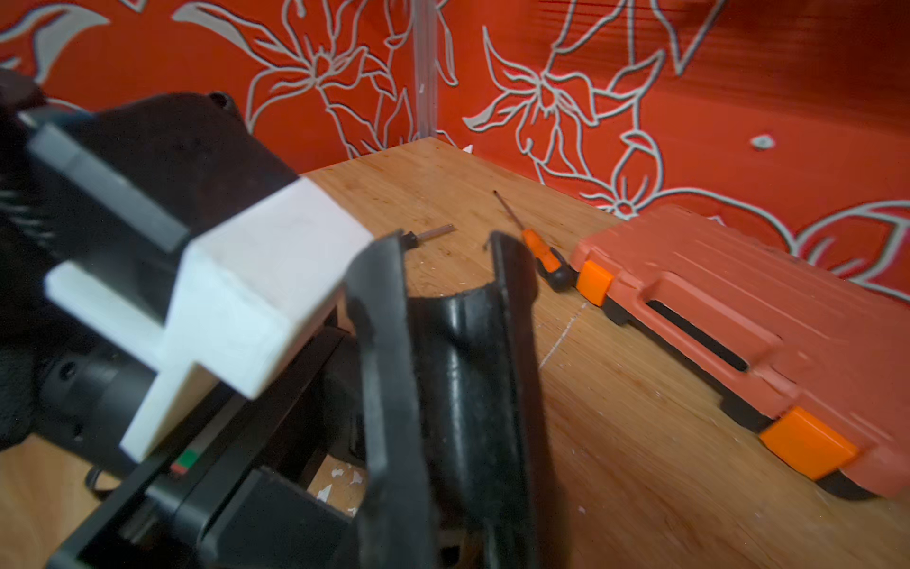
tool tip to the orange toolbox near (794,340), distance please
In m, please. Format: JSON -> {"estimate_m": 0.32}
